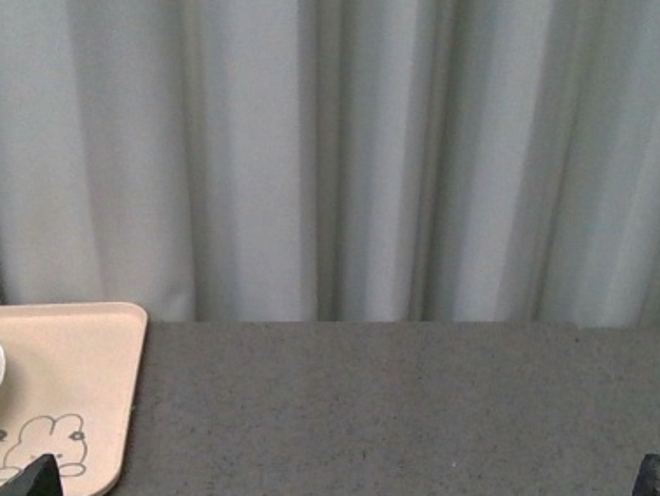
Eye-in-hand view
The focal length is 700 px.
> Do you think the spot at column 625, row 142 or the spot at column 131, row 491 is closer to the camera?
spot at column 131, row 491
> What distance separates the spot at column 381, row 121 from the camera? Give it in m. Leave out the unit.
0.630
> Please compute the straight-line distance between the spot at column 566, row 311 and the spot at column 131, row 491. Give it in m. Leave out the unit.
0.480
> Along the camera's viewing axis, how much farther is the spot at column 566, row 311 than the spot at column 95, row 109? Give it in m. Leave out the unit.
0.154
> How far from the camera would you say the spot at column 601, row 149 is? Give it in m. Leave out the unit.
0.666
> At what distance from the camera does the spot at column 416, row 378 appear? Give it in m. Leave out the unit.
0.612
